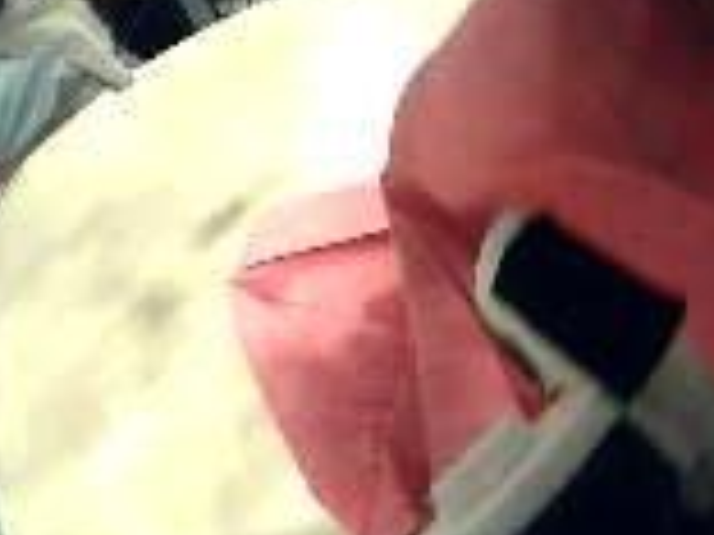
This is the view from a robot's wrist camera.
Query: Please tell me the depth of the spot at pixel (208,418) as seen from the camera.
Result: It's 18.3 centimeters away.
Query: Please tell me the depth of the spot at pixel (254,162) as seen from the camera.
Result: It's 25.9 centimeters away.
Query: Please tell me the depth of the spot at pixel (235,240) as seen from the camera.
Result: It's 23.2 centimeters away.
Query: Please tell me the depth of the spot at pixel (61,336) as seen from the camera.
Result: It's 22.2 centimeters away.
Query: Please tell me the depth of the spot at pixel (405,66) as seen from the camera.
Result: It's 28.8 centimeters away.
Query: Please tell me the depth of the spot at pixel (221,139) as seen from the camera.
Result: It's 27.7 centimeters away.
